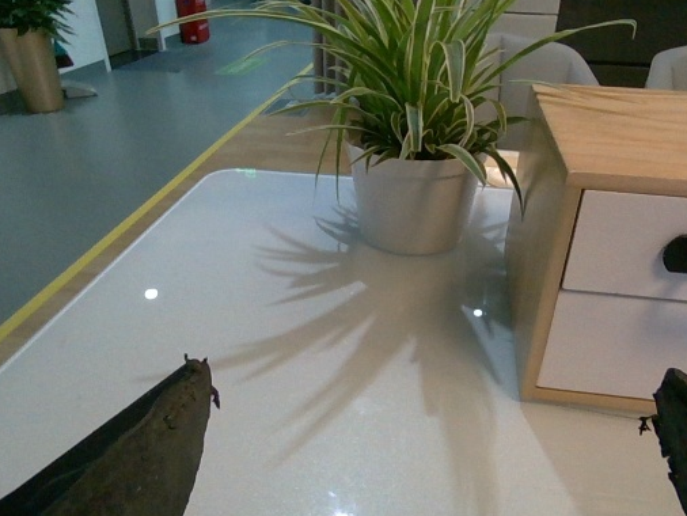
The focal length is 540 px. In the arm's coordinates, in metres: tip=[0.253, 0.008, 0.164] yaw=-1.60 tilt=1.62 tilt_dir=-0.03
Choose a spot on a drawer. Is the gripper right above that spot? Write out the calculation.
Drawer: at (623, 247)
Where the gripper would land: below the picture
Error right in the picture ≈ 0.165 m
Error up in the picture ≈ 0.262 m
Picture right, in the arm's axes = (cos(yaw), sin(yaw)) = (cos(-1.60), sin(-1.60)) = (-0.029, -1.000)
Picture up, in the arm's axes = (-sin(yaw), cos(yaw)) = (1.000, -0.029)
Move = error right · picture right + error up · picture up = 0.165 · (-0.029, -1.000) + 0.262 · (1.000, -0.029) = (0.257, -0.173) m
Goal = tip + move = (0.253, 0.008) + (0.257, -0.173) = (0.510, -0.165) m
Length of the move = √(0.257² + (-0.173)²) = 0.310 m
Lined up (within 0.02 m)? 0.310 ≥ 0.02, so no
